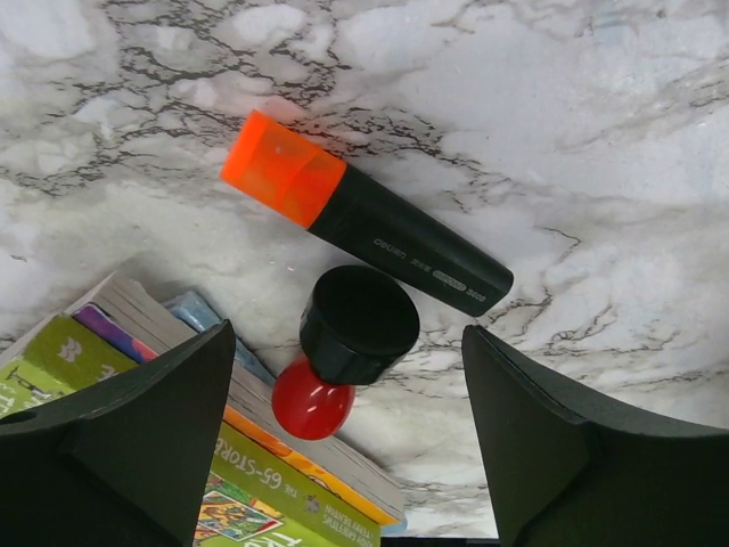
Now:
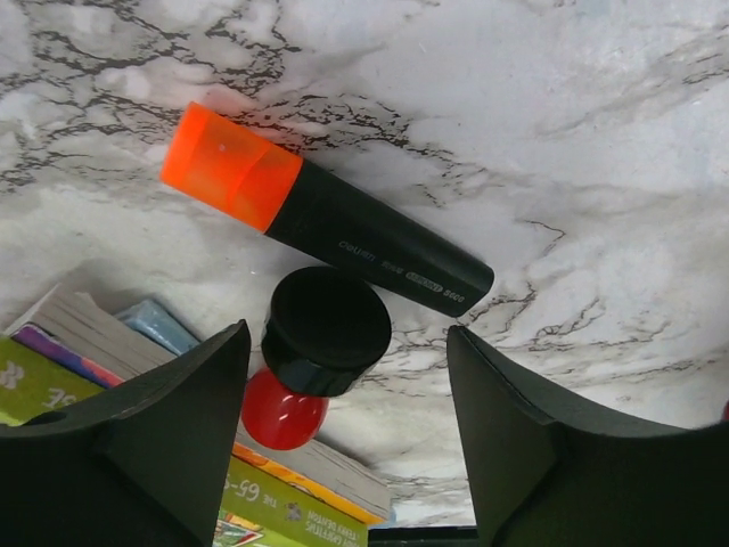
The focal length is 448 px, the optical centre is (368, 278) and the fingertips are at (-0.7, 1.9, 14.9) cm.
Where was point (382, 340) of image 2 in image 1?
[411, 332]
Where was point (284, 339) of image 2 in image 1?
[324, 327]
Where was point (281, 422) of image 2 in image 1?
[310, 413]
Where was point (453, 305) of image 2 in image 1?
[475, 305]
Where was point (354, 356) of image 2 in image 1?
[386, 345]
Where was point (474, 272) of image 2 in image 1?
[495, 274]
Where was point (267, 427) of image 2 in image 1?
[295, 417]
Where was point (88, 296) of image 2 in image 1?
[139, 284]
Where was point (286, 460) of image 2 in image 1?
[308, 452]
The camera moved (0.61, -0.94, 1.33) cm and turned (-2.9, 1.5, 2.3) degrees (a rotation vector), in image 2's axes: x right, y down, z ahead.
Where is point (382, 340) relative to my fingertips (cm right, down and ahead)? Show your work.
Match in image 1: (411, 332)
Lens distortion: small
With the camera's turn undone = (411, 332) rotated by (2.9, -1.5, -2.3) degrees = (401, 308)
Shift in y = 308 − 340 = -32 px
Pixels from centre = 308 − 278 = 30 px
Depth = (focal length × move down − pixels from centre × move ahead) ÷ shift = (448 × (-0.94) − 30 × 1.33) ÷ (-32) = (-421.12 − 39.9) ÷ (-32) = -461.02 ÷ (-32) = 14.4 cm
Right of the camera = (x − centre x) × depth ÷ focal length = (382 − 368) × 14.4 ÷ 448 = 0.5 cm
Down from the camera = (y − centre y) × depth ÷ focal length = (340 − 278) × 14.4 ÷ 448 = 2.0 cm
From the fingertips = (right, down, depth) − fingertips = (0.5, 2.0, 14.4) − (-0.7, 1.9, 14.9) = (1.2, 0.1, -0.5) cm
Between the fingers? yes
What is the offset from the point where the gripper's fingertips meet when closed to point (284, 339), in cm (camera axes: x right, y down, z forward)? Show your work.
Match in image 1: (324, 327)
Lens distortion: small
With the camera's turn undone = (324, 327) rotated by (2.9, -1.5, -2.3) degrees = (314, 306)
Shift in y = 306 − 339 = -33 px
Pixels from centre = 306 − 278 = 28 px
Depth = (focal length × move down − pixels from centre × move ahead) ÷ shift = (448 × (-0.94) − 28 × 1.33) ÷ (-33) = (-421.12 − 37.24) ÷ (-33) = -458.36 ÷ (-33) = 13.9 cm
Right of the camera = (x − centre x) × depth ÷ focal length = (284 − 368) × 13.9 ÷ 448 = -2.6 cm
Down from the camera = (y − centre y) × depth ÷ focal length = (339 − 278) × 13.9 ÷ 448 = 1.9 cm
From the fingertips = (right, down, depth) − fingertips = (-2.6, 1.9, 13.9) − (-0.7, 1.9, 14.9) = (-1.9, 0.0, -1.0) cm
Between the fingers? yes
